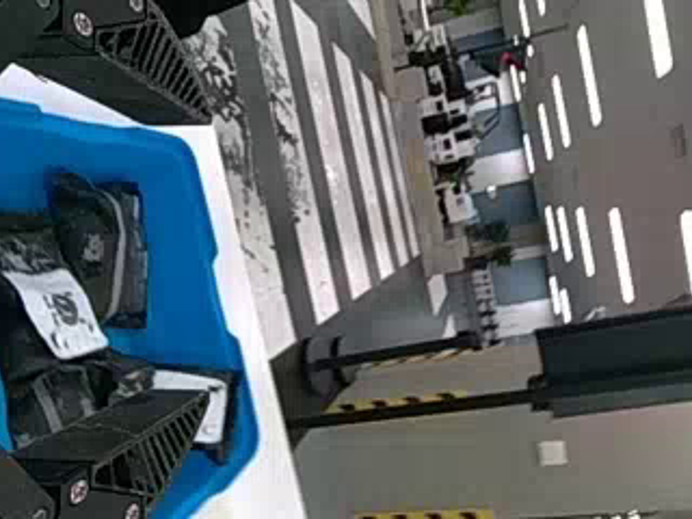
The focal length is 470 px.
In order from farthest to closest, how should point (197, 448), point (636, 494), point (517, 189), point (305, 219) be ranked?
point (517, 189) → point (305, 219) → point (636, 494) → point (197, 448)

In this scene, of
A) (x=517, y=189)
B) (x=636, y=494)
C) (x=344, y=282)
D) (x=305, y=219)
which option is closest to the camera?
(x=636, y=494)

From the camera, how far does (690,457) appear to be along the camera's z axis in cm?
211.3

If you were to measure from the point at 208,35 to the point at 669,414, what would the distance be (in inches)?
110.77

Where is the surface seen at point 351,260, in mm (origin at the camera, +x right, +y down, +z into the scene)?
(49, 8, 3637)

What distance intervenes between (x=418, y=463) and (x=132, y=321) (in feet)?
7.908

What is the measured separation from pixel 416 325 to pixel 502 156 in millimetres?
6482

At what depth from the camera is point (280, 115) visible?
9.250ft

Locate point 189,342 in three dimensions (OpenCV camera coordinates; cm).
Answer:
(-15.3, 8.2, 47.3)

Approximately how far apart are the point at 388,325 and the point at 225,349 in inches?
156.11

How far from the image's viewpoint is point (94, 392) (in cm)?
39.7

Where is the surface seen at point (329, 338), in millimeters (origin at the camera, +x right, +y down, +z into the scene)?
(-94, 490, 2923)

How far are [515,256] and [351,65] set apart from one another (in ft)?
24.793

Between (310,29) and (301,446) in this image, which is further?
(310,29)

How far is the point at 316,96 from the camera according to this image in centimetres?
351.6

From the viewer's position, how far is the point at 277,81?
9.487 ft

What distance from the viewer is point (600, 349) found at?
1578 millimetres

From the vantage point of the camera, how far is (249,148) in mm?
2395

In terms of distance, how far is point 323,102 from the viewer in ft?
11.930

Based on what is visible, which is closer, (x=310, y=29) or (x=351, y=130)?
(x=310, y=29)

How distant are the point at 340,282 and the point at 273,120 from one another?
3.890 ft

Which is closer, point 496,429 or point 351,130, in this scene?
point 496,429

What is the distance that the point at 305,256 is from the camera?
9.225ft
